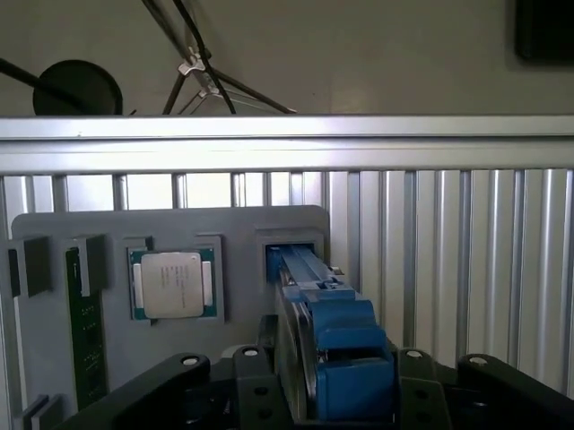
I need to know which is nearer the camera, pixel (393, 55) or pixel (557, 210).
1: pixel (393, 55)
2: pixel (557, 210)
2
Tell me the distance from the viewpoint to pixel (135, 294).
1: 23.1 cm
2: 11.7 cm
1
So how far away from us is pixel (479, 93) in this picture?
1: 112.4 cm
2: 197.8 cm
3: 63.8 cm
4: 36.2 cm
1
Tell me the distance from the viewpoint to pixel (128, 282).
1: 3.5 cm
2: 23.3 cm
3: 6.6 cm
4: 12.4 cm
2
Looking at this photo, what's the depth of pixel (195, 252)?
1: 23.3 cm
2: 11.3 cm
1
What's the depth of pixel (21, 200) in this frame?
1: 35.3 cm
2: 23.8 cm
2
